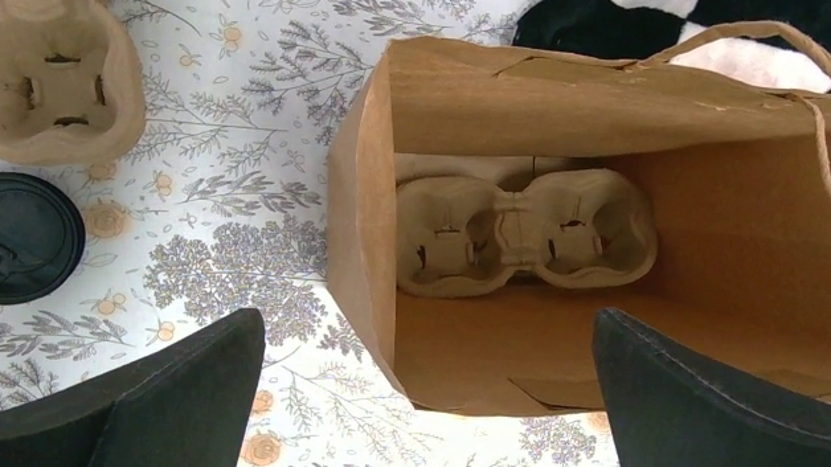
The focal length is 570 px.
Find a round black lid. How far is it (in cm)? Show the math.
Pixel: (1, 234)
Opposite edges: (2, 173), (2, 303)
Size in the image = 303 - 173 = 130 px
Real size ≈ 9.1 cm
Distance = focal length * real size / size in the image = 570 * 9.1 / 130 = 39.9 cm
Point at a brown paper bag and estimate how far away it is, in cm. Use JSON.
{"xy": [805, 285], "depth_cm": 31.8}
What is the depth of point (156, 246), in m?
0.446
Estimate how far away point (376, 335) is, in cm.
19.5
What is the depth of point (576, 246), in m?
0.486
